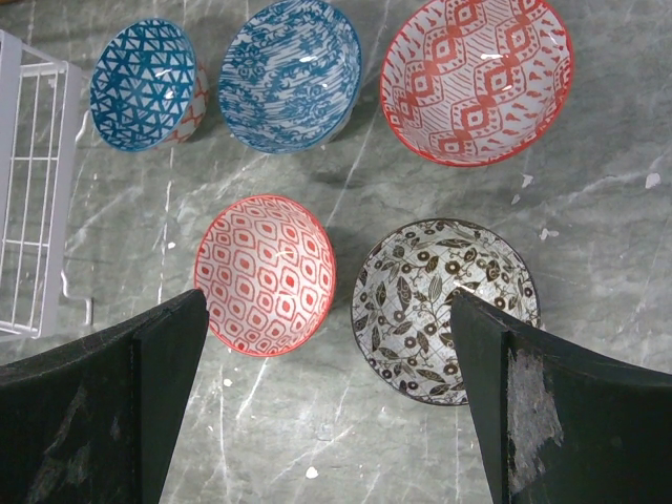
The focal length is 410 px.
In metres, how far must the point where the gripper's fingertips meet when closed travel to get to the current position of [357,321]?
0.133

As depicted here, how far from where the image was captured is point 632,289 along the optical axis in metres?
0.274

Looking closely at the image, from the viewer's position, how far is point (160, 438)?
4.31 inches

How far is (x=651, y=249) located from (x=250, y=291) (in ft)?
0.972

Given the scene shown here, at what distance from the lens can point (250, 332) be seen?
32.4 cm

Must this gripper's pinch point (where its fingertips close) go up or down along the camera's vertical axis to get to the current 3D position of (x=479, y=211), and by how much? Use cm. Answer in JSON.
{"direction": "up", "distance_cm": 4.5}

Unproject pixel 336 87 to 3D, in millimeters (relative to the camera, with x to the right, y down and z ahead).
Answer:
(-6, -133, 339)

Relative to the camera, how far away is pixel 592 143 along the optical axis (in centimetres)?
28.7

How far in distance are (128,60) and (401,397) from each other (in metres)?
0.384

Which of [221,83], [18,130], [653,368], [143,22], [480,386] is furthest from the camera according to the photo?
[18,130]

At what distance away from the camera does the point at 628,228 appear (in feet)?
0.909

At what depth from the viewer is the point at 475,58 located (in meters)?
0.301

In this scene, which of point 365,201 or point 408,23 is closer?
point 408,23

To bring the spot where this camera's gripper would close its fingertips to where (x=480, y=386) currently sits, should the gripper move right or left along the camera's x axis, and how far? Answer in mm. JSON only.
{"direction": "right", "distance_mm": 43}

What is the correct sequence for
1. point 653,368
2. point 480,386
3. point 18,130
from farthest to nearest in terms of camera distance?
point 18,130
point 653,368
point 480,386

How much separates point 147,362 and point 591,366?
99mm

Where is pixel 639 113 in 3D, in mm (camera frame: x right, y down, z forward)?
(202, -92, 279)

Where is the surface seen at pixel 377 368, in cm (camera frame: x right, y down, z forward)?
(2.2, 7.8, 27.2)

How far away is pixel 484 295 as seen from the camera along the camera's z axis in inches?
11.48

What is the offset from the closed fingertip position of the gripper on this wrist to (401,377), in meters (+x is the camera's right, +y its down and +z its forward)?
(0.041, 0.068, 0.123)

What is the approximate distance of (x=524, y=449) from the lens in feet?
0.305

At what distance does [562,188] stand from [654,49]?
109mm

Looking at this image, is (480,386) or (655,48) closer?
(480,386)

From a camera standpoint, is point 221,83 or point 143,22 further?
point 143,22

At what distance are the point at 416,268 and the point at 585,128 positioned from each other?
0.154 meters

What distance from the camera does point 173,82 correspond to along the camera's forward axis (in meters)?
0.395

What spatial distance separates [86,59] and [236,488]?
471 millimetres
